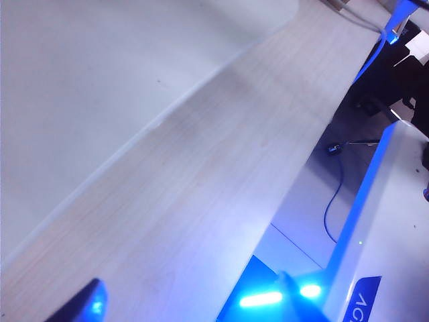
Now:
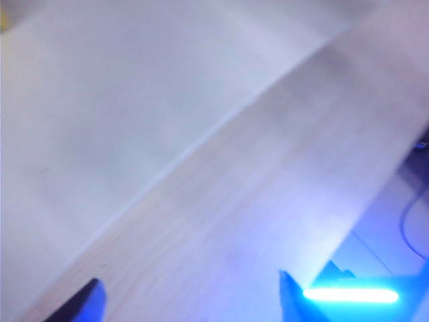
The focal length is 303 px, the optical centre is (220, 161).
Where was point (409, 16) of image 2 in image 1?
[299, 38]
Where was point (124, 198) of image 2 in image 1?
[17, 238]
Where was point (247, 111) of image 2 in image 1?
[156, 132]
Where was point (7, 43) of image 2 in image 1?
out of view
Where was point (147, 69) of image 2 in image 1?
[38, 99]
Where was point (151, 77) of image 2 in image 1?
[43, 107]
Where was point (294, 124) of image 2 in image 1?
[204, 142]
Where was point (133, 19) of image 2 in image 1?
[20, 49]
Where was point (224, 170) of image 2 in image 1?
[137, 193]
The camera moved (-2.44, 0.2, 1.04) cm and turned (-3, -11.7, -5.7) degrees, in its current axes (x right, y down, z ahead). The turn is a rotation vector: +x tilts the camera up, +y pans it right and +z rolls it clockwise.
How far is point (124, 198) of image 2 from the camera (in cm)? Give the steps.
In image 1: (17, 238)
Lens distortion: small
Without the rotation = (17, 238) rotated by (3, 11.7, 5.7) degrees = (93, 199)
Disparity in x = 93 − 124 = -31 px
Pixels from centre = 93 − 220 = -127 px
Depth = (focal length × move right − pixels from centre × move ahead) ÷ disparity = (303 × (-2.44) − (-127) × 1.04) ÷ (-31) = (-739.32 − (-132.08)) ÷ (-31) = -607.24 ÷ (-31) = 19.6 cm
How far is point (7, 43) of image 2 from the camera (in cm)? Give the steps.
In image 1: out of view, so can't triangulate
Depth ≈ 21.1 cm
